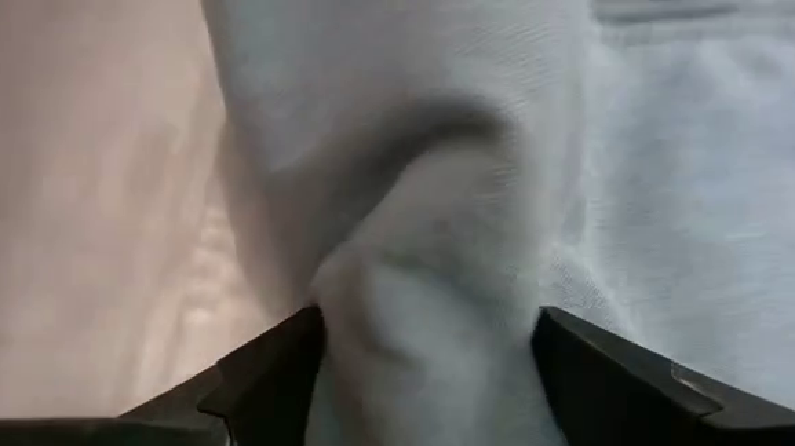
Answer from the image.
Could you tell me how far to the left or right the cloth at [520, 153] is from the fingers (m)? The lateral move that lines the hand up with the cloth at [520, 153] is 0.021 m to the right.
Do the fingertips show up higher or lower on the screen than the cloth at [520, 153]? In the picture, the fingertips appear lower than the cloth at [520, 153].
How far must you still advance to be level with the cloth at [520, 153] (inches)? The remaining forward travel before the fingers are even with the cloth at [520, 153] is 0.5 in.
